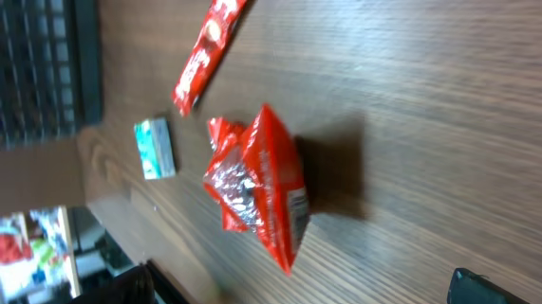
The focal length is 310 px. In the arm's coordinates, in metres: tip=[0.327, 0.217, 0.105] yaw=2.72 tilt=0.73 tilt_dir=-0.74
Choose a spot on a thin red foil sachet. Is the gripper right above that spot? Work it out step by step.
Thin red foil sachet: pixel (253, 176)
Going straight down, the gripper lands at: (430, 196)
Error right in the picture ~ -0.090 m
Error up in the picture ~ 0.008 m
Picture right, in the arm's axes = (cos(yaw), sin(yaw)) = (cos(2.72), sin(2.72)) = (-0.912, 0.409)
Picture up, in the arm's axes = (-sin(yaw), cos(yaw)) = (-0.409, -0.912)
Move = error right * picture right + error up * picture up = -0.090 * (-0.912, 0.409) + 0.008 * (-0.409, -0.912) = (0.079, -0.044) m
Goal = tip + move = (0.327, 0.217) + (0.079, -0.044) = (0.406, 0.173) m
Distance to move = sqrt(0.079**2 + (-0.044)**2) = 0.090 m
Lined up (within 0.02 m)? 0.090 >= 0.02, so no
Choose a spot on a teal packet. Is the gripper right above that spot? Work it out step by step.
Teal packet: pixel (153, 138)
Going straight down, the gripper lands at: (430, 196)
Error right in the picture ~ -0.325 m
Error up in the picture ~ 0.010 m
Picture right, in the arm's axes = (cos(yaw), sin(yaw)) = (cos(2.72), sin(2.72)) = (-0.912, 0.409)
Picture up, in the arm's axes = (-sin(yaw), cos(yaw)) = (-0.409, -0.912)
Move = error right * picture right + error up * picture up = -0.325 * (-0.912, 0.409) + 0.010 * (-0.409, -0.912) = (0.292, -0.142) m
Goal = tip + move = (0.327, 0.217) + (0.292, -0.142) = (0.619, 0.075) m
Distance to move = sqrt(0.292**2 + (-0.142)**2) = 0.325 m
Lined up (within 0.02 m)? 0.325 >= 0.02, so no
